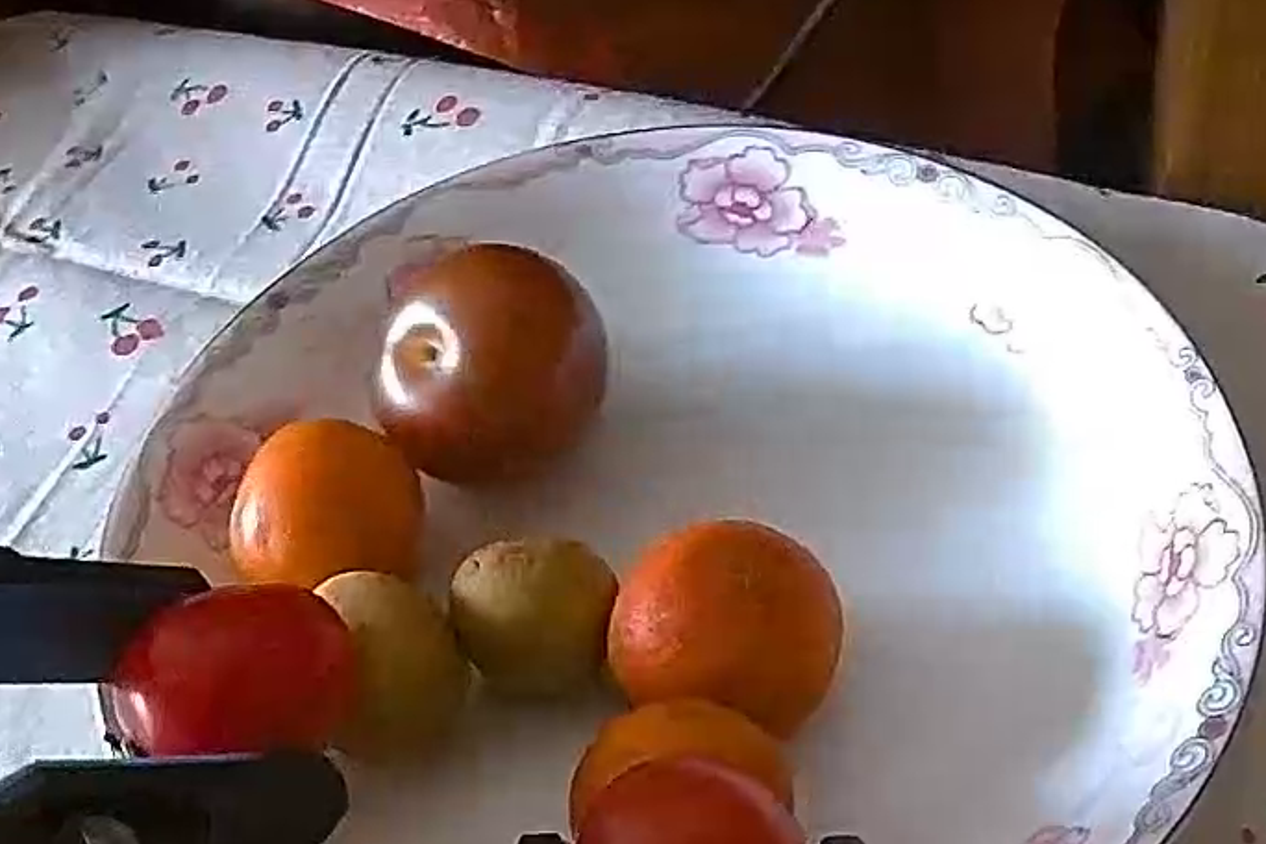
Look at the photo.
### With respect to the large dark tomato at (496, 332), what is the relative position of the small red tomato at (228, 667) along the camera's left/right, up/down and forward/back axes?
30 mm to the left, 51 mm down and 44 mm back.

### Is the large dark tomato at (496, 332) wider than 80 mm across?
Nope.

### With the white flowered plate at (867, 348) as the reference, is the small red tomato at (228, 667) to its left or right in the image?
Left.

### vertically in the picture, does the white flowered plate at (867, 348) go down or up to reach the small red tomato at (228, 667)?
Down.

